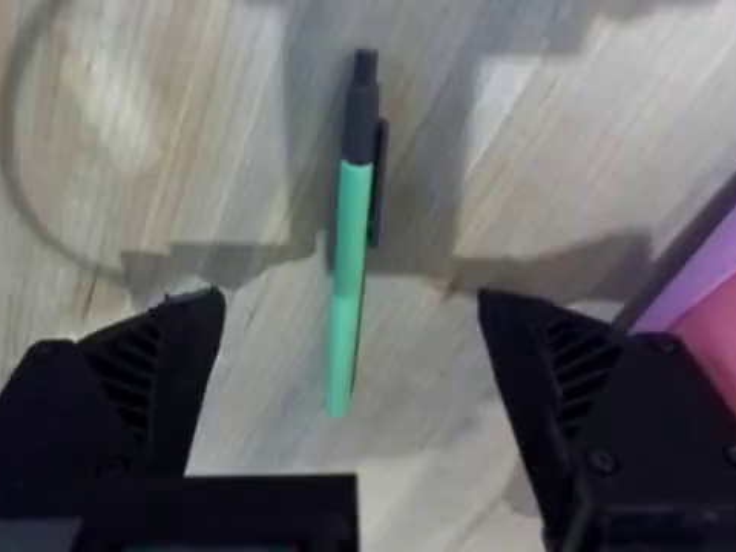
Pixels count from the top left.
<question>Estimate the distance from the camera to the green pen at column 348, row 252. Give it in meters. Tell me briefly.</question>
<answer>Close to 0.191 metres.</answer>
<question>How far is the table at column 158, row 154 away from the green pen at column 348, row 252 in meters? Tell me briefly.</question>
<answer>roughly 0.071 metres</answer>
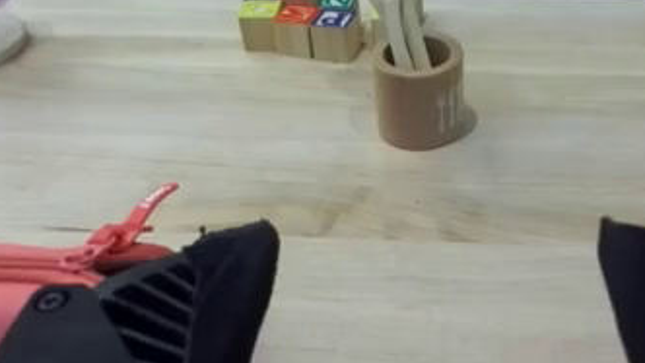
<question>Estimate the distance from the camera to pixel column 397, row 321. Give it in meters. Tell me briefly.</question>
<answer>Close to 0.357 metres.</answer>
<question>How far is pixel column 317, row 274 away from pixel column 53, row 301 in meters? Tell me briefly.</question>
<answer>roughly 0.247 metres</answer>
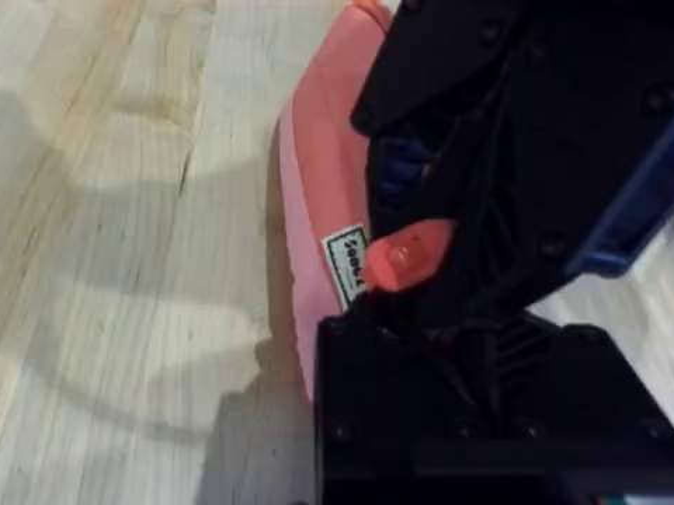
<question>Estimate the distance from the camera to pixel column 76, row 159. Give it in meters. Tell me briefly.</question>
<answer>Close to 0.253 metres.</answer>
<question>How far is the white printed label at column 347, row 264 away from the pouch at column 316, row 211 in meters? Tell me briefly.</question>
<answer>roughly 0.028 metres</answer>
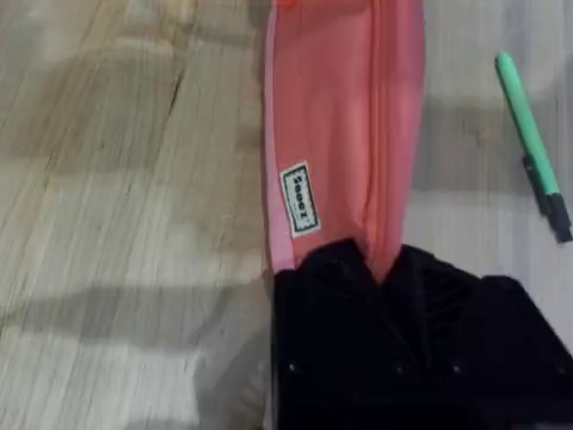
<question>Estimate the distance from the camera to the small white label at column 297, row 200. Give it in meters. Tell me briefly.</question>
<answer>Close to 0.218 metres.</answer>
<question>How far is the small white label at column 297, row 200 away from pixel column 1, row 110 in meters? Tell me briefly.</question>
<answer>roughly 0.188 metres</answer>
